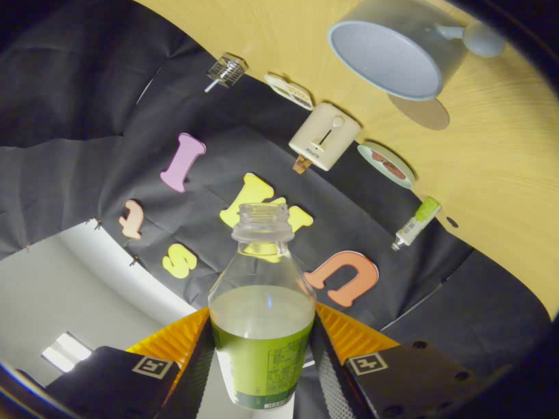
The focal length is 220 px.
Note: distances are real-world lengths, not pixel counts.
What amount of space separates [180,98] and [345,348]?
109.9 cm

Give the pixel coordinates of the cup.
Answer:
(397, 49)

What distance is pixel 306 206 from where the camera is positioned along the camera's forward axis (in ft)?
2.818

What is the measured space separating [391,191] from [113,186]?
1.468m

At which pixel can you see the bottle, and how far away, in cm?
[262, 319], 9.1 cm

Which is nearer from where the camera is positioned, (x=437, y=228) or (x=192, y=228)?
(x=437, y=228)

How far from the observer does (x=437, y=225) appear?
72.3 centimetres

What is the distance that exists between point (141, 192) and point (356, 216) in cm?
108.7

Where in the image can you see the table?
[503, 169]

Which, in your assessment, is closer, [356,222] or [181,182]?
[356,222]

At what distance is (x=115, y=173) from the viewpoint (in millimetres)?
1023

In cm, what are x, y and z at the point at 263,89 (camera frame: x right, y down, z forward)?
(-5.5, -54.2, 74.7)

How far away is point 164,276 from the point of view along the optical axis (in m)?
1.233

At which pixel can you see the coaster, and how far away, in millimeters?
[421,110], 268 millimeters

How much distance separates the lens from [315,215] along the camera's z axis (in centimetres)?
86.0

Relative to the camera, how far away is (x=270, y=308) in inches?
3.69

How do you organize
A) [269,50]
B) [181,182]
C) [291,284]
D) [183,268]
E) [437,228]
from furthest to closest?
[183,268] > [181,182] > [437,228] > [269,50] > [291,284]

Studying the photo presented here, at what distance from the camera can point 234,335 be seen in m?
0.091

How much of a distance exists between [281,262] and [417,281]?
39.79 inches

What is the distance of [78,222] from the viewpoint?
97.5 cm

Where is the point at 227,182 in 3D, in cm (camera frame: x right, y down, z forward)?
(-22.0, -13.1, 91.5)
